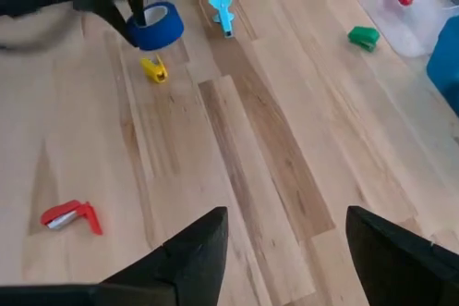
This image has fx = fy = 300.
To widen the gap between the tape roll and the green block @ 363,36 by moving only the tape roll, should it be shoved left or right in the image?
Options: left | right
left
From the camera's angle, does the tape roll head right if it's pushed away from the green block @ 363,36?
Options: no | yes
no
